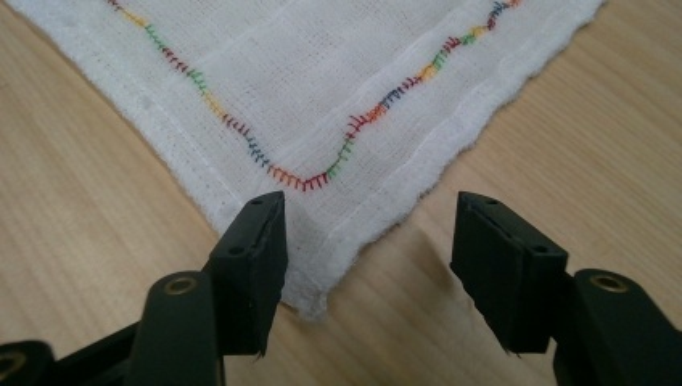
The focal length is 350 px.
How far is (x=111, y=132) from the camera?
0.398 ft

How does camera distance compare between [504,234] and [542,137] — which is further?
[542,137]

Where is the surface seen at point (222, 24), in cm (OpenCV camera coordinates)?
(-4.8, -6.8, 14.1)

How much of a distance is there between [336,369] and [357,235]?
40 mm

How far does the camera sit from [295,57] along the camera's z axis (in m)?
0.139

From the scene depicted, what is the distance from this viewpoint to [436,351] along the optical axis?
0.104m

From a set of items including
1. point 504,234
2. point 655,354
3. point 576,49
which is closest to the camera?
point 655,354

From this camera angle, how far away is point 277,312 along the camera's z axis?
4.12 inches

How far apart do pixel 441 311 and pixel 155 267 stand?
0.292 feet

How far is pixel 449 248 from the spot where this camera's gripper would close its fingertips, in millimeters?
30

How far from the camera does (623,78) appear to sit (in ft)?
0.488

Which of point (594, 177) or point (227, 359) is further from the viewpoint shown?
point (594, 177)

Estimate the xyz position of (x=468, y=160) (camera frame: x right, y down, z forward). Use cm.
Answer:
(4.7, -1.2, 12.8)

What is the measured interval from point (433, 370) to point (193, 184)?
0.312ft

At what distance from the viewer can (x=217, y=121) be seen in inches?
4.93

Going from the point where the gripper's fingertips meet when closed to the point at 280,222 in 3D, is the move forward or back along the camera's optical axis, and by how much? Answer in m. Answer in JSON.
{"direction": "back", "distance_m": 0.026}

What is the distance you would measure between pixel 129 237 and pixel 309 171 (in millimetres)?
61

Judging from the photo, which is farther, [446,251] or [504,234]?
[446,251]

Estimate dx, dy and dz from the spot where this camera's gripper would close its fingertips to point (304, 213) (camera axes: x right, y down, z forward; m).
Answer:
(-0.021, 0.000, 0.003)

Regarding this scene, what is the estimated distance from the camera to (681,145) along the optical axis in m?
0.137

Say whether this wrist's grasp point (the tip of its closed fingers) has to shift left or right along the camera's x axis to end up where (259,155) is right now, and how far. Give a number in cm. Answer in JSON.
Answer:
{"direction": "left", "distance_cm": 3.7}

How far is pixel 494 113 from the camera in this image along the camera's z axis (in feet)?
0.448

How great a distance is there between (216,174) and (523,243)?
94mm

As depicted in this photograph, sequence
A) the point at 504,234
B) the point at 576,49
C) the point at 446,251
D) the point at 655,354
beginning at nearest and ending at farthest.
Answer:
1. the point at 655,354
2. the point at 504,234
3. the point at 446,251
4. the point at 576,49

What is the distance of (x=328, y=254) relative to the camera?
11.1 centimetres

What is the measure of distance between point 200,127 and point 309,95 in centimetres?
4.2

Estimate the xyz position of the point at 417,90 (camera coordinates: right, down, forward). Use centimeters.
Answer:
(3.0, -4.0, 13.8)
